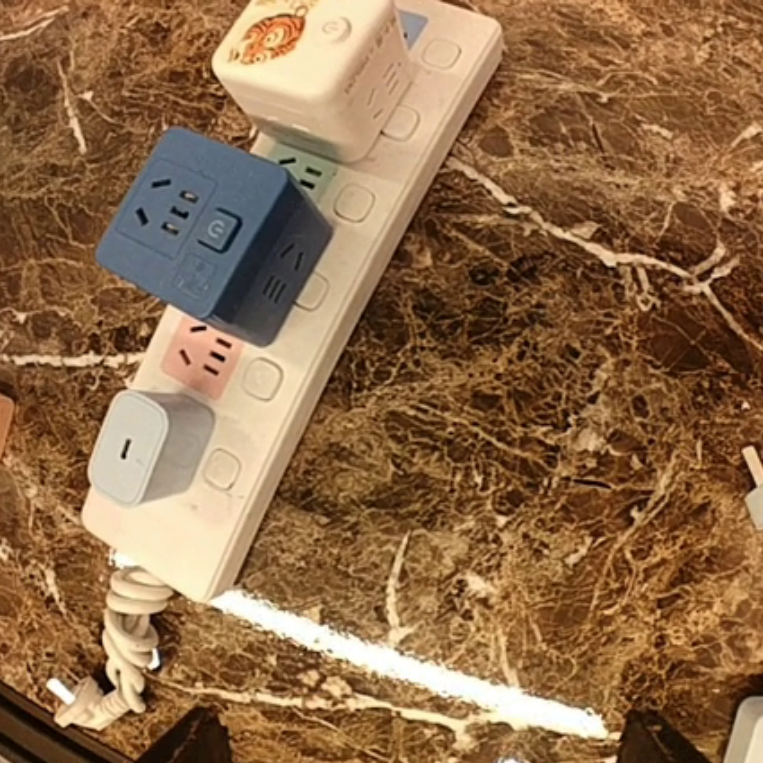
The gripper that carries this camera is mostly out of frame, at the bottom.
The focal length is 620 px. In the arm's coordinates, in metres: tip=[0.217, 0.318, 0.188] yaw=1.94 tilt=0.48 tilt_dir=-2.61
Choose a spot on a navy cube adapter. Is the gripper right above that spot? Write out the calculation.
Navy cube adapter: pixel (214, 232)
Where the gripper would land: (461, 560)
Offset right in the picture: about -0.075 m
Offset up in the picture: about 0.121 m
Picture right, in the arm's axes = (cos(yaw), sin(yaw)) = (cos(1.94), sin(1.94)) = (-0.361, 0.933)
Picture up, in the arm's axes = (-sin(yaw), cos(yaw)) = (-0.933, -0.361)
Move = offset right * picture right + offset up * picture up = -0.075 * (-0.361, 0.933) + 0.121 * (-0.933, -0.361) = (-0.086, -0.114) m
Goal = tip + move = (0.217, 0.318) + (-0.086, -0.114) = (0.131, 0.204) m
Length of the move = sqrt((-0.086)^2 + (-0.114)^2) = 0.143 m
Lined up (within 0.02 m)? 0.143 >= 0.02, so no
